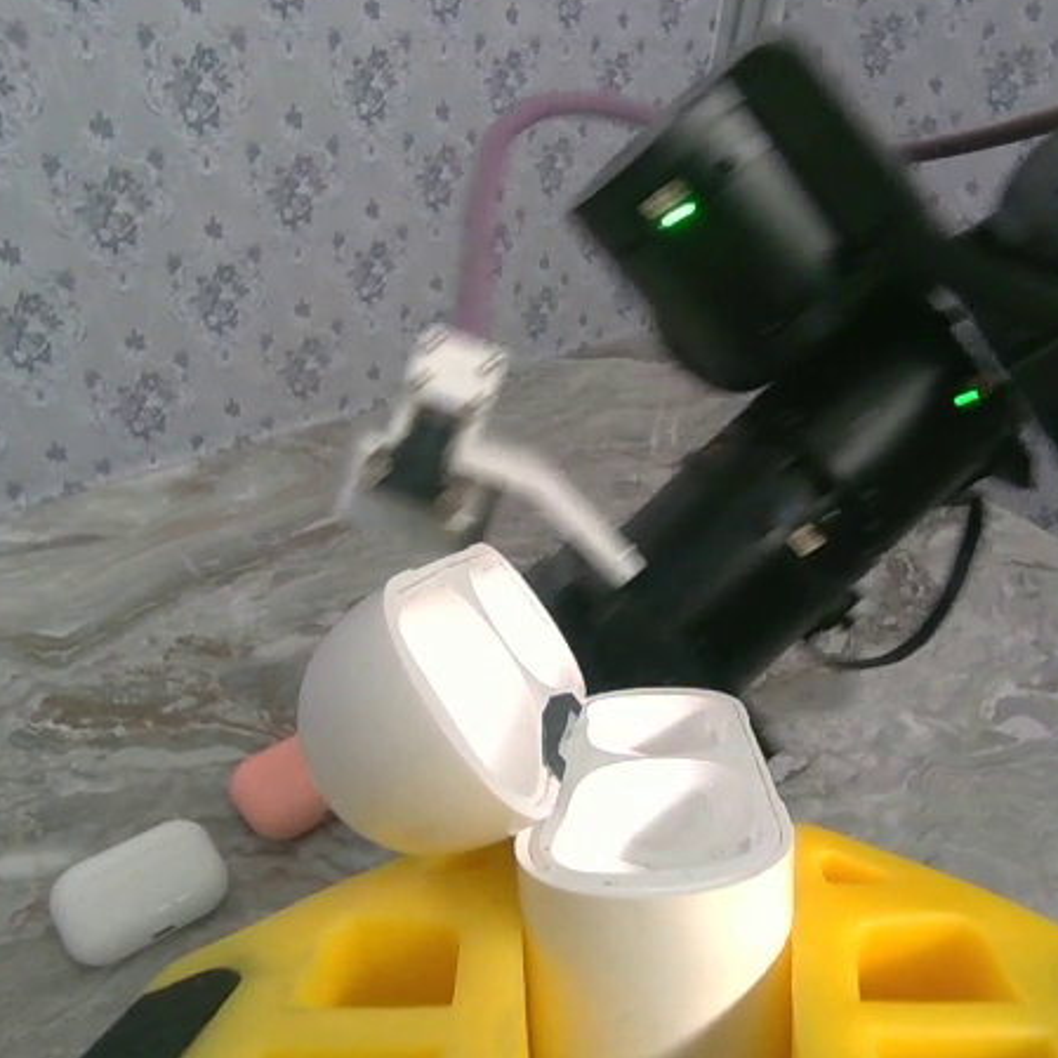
Query: If you rescaled a life-size picture of the lid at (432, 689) to the real size of the white charging case at (159, 882), would it get bigger?
Result: Yes.
Query: If one were laid flat on top of the other, which could completely hide the other from above, the white charging case at (159, 882) or the lid?
Result: The white charging case.
